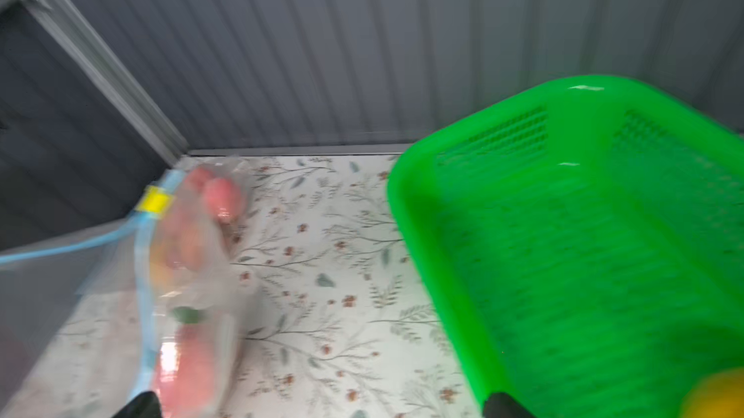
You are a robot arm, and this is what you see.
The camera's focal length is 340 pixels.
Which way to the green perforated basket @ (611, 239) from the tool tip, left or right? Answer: Right.
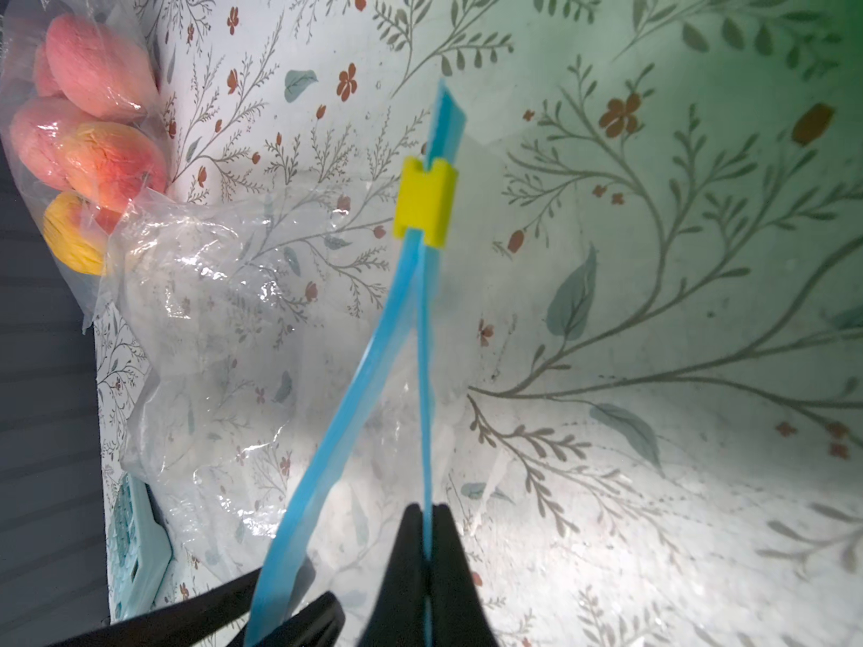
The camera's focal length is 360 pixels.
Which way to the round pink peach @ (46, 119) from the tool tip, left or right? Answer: Left.
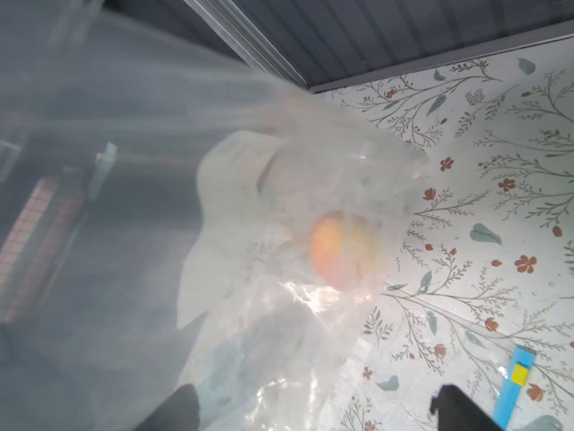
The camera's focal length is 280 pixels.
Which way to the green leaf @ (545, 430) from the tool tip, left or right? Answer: Right.
